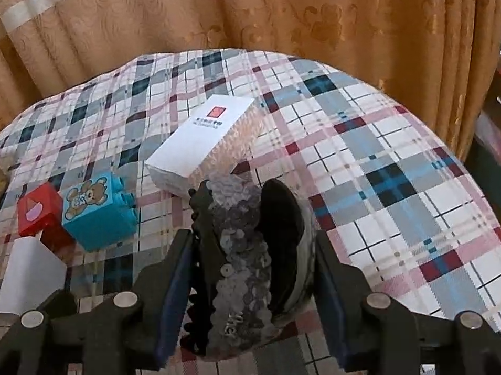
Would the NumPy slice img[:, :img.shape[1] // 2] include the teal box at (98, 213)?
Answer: Yes.
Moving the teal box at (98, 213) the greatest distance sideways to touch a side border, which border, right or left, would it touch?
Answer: Right.
